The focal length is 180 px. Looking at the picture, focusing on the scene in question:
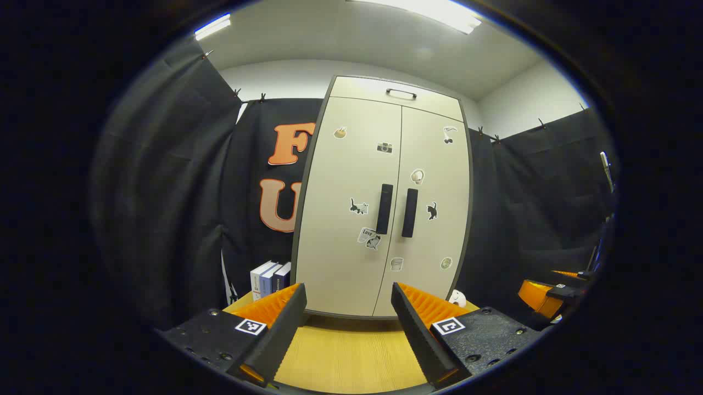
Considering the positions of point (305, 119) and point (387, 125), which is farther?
point (305, 119)

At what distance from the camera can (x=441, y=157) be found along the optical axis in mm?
480

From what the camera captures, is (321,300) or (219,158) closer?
(321,300)

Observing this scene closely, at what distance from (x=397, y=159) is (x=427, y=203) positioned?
0.550ft

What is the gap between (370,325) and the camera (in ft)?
1.718

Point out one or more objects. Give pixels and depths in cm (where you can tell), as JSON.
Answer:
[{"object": "dark pull handle", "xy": [401, 93], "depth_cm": 49.7}, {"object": "wooden tabletop", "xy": [351, 356]}, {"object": "shoe cabinet", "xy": [379, 197], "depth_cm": 47.3}]

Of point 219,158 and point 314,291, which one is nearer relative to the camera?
point 314,291

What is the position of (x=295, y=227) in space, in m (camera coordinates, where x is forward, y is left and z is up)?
(0.467, 0.152, -0.086)

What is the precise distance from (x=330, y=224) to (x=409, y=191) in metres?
0.234

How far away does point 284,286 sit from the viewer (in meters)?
0.472

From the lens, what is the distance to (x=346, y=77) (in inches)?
19.65

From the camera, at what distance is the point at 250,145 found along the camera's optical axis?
2.948 ft

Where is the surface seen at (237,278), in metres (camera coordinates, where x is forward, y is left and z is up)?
(0.873, 0.740, -0.581)

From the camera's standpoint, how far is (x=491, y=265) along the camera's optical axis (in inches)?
37.79

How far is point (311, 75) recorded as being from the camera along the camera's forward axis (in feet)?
3.164

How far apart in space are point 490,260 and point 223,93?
88.77 inches

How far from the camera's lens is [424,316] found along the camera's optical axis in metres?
0.081

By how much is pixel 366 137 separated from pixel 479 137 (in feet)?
3.683
